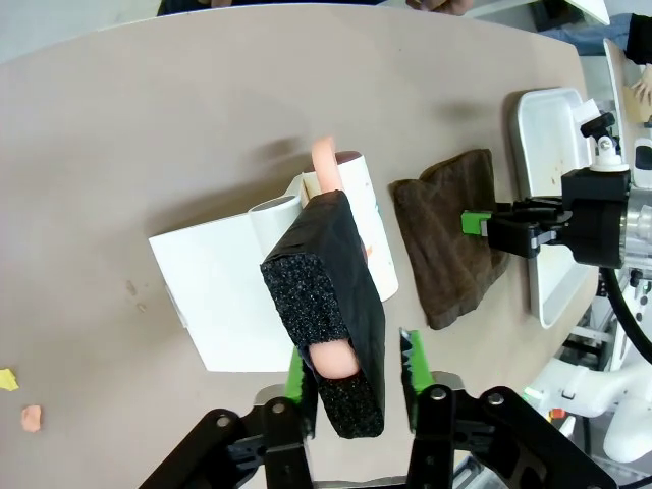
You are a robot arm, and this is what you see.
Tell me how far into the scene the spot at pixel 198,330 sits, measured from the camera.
Around 23.4 centimeters
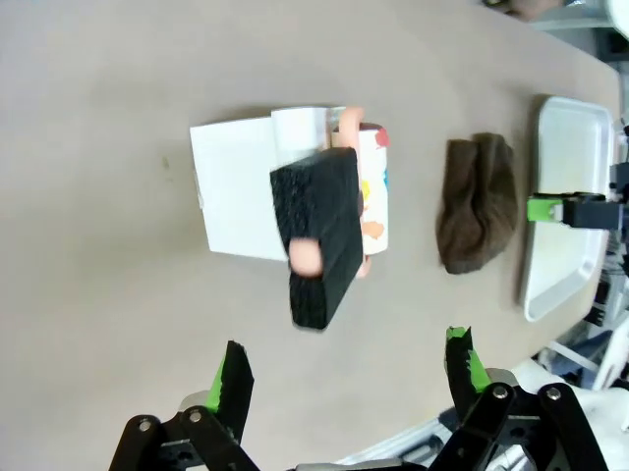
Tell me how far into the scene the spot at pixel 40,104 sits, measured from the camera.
Around 19.2 centimeters
